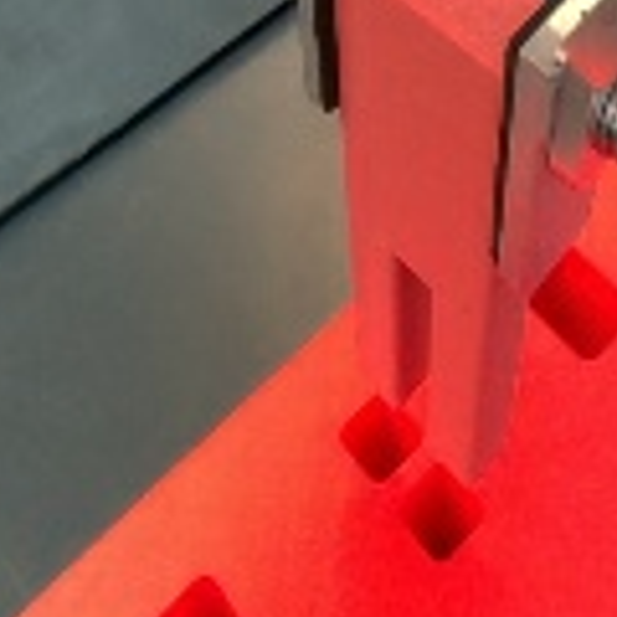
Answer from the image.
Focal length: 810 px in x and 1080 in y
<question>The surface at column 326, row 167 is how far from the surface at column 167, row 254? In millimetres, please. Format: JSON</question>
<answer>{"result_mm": 74}</answer>
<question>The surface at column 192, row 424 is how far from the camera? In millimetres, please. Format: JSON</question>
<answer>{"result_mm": 300}</answer>
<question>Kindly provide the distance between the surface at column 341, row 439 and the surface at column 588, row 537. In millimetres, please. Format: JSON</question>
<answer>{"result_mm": 72}</answer>
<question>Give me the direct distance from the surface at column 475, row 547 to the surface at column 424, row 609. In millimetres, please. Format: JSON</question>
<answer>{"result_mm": 19}</answer>
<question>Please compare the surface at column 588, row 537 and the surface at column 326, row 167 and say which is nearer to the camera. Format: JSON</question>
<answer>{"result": "surface at column 588, row 537"}</answer>
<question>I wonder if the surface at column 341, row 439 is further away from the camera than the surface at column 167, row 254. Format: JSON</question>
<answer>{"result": false}</answer>
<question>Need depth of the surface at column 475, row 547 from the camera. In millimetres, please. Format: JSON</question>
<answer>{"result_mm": 211}</answer>
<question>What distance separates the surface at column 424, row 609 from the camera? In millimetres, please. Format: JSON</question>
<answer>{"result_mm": 205}</answer>
